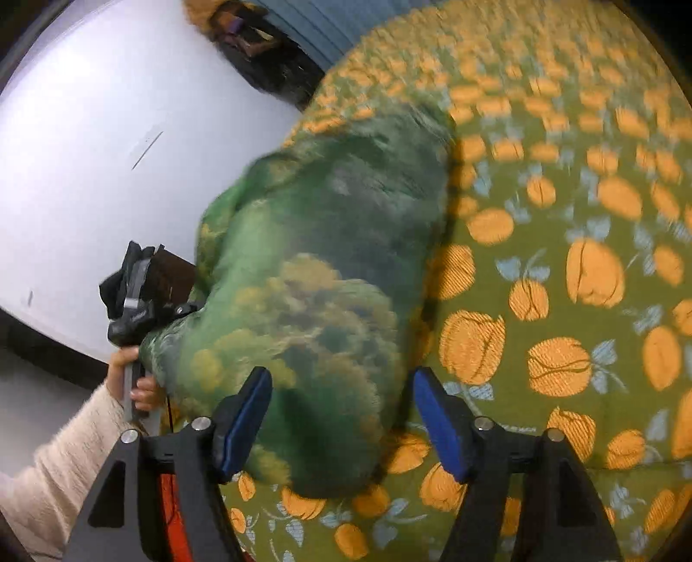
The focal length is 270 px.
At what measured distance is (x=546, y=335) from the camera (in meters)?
0.119

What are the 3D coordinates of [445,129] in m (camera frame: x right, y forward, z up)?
(0.101, 0.204, 0.158)

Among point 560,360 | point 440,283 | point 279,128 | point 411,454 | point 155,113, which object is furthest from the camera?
point 279,128

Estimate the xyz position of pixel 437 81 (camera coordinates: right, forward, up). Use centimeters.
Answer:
(15.3, 29.9, 33.8)

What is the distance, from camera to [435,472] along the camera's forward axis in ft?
0.416

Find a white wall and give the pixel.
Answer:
[87, 151]

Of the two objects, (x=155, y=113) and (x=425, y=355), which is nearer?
(x=425, y=355)

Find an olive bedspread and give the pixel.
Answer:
(562, 259)

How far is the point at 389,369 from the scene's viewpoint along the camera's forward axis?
148 mm

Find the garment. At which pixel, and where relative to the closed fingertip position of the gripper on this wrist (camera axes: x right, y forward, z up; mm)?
(325, 259), offset (-11, 33, 58)

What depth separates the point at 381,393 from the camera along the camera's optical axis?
0.144 meters

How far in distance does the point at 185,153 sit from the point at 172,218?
1.491ft

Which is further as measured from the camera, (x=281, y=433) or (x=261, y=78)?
(x=261, y=78)

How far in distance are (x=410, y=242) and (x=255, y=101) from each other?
7.301 feet

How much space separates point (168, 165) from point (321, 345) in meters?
1.720

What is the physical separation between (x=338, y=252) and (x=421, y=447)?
0.137 m

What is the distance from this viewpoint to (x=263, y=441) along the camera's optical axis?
0.133m

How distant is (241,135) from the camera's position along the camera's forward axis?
5.331 feet

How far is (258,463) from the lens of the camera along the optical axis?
5.20 inches

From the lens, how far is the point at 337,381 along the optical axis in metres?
0.142
